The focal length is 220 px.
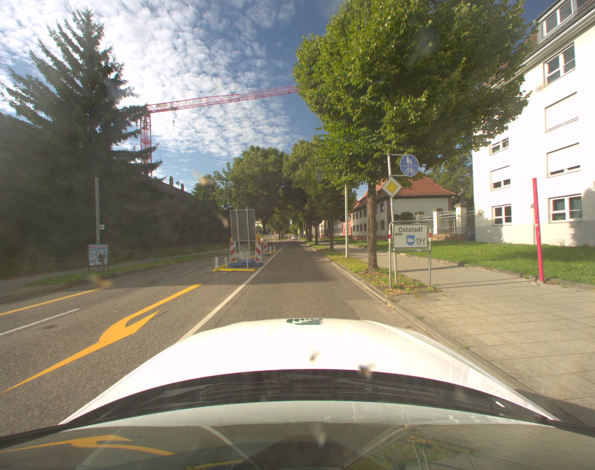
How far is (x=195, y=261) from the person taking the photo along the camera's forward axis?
47.3 feet

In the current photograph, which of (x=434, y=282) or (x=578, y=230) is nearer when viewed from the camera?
(x=434, y=282)

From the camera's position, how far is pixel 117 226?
15.8m

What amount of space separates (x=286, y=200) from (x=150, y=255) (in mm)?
30914

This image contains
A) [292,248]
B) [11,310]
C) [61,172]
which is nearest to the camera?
[11,310]

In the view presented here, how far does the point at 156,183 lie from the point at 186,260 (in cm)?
693

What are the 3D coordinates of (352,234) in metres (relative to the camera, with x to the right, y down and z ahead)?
(13.44, 0.34, 58.61)

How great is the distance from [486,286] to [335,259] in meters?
7.30

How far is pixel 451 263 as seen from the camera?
28.9ft

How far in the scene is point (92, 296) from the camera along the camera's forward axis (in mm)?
5823

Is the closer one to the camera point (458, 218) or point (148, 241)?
point (148, 241)

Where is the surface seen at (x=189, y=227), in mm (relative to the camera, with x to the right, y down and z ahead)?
(-18644, -1019, 37040)

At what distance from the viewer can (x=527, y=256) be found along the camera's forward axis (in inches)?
354

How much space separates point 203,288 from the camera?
257 inches

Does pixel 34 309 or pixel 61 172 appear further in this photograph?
pixel 61 172

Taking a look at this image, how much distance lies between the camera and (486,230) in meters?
17.8

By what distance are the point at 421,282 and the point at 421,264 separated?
361 cm

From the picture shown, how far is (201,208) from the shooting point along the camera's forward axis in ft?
121

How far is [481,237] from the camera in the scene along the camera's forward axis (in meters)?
18.2

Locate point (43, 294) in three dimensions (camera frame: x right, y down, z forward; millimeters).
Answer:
(-7511, 1734, 6463)

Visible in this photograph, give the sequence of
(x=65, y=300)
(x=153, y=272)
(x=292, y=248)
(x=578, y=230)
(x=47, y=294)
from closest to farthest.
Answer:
(x=65, y=300) → (x=47, y=294) → (x=153, y=272) → (x=578, y=230) → (x=292, y=248)

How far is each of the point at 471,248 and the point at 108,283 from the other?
17.1 m

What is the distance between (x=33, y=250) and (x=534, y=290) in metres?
22.9
